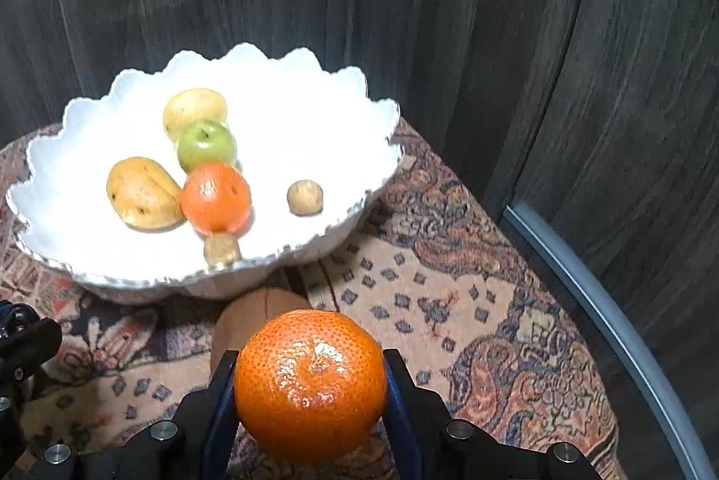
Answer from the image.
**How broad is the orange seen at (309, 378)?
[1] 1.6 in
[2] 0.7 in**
1

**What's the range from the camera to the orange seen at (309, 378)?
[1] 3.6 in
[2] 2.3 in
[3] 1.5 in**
1

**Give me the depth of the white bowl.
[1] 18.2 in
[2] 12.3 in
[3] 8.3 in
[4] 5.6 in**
2

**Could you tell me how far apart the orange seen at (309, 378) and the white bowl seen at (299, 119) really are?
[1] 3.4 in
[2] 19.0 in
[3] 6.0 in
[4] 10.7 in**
4

